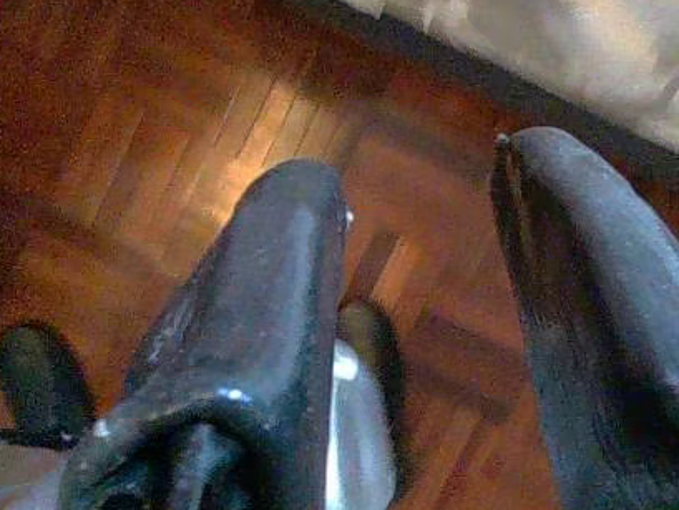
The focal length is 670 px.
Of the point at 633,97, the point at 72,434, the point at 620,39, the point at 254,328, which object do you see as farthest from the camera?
the point at 72,434

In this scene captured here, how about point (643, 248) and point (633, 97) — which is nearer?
point (643, 248)

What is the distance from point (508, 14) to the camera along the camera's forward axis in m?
0.386

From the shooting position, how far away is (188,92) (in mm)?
686

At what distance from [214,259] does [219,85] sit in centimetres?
64.3

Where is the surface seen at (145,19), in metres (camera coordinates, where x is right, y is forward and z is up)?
(-0.194, 0.688, 0.237)

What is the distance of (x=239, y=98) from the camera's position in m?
0.680

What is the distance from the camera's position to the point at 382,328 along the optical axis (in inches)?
26.27

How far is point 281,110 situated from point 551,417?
0.629 m

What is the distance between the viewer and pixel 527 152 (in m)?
0.085

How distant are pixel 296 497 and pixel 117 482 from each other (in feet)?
0.056

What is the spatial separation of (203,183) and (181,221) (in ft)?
0.146

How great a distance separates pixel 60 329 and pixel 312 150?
316 millimetres

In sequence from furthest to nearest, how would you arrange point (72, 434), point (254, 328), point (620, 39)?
point (72, 434) → point (620, 39) → point (254, 328)

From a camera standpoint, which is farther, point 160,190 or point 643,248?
point 160,190

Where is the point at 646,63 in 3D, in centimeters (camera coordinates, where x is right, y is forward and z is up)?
(17.6, 36.5, 11.0)

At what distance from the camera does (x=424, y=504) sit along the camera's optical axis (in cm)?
68.2

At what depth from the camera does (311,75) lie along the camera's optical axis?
2.196ft

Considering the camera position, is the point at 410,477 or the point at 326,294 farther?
the point at 410,477

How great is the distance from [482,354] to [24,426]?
45.0cm

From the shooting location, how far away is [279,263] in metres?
0.067

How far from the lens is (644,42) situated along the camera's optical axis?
0.346 m

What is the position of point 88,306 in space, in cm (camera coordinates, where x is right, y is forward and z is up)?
(-25.4, 70.6, -5.3)
